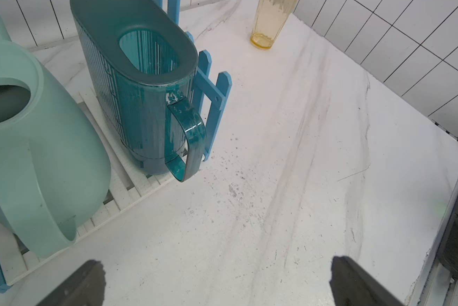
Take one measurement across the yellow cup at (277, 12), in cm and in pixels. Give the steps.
Real span ≈ 6.7 cm
Opposite edges: (258, 7), (288, 16)
Span in the image = √((288 - 258)² + (16 - 7)²) = 31 px
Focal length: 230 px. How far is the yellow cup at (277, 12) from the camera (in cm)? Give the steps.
Distance from the camera = focal length × real span / span in the image = 230 × 6.7 / 31 = 49.7 cm
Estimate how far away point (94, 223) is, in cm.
28.6
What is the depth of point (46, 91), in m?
0.192
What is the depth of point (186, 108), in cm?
22.2
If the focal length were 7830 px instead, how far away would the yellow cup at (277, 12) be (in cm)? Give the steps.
Distance from the camera = focal length × real span / span in the image = 7830 × 6.7 / 31 = 1692.3 cm
